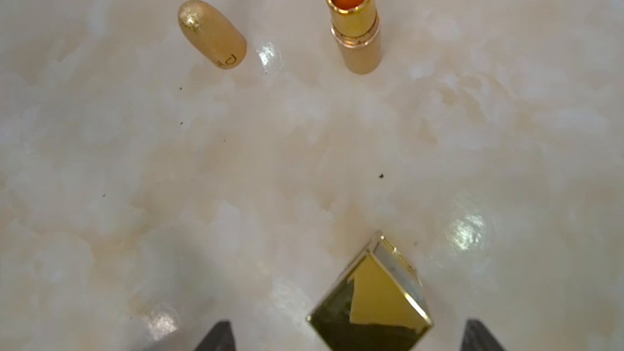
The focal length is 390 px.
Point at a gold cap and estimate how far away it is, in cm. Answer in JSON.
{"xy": [209, 31], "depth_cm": 16.3}
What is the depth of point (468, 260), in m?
0.163
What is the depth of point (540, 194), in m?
0.165
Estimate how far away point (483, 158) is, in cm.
17.0
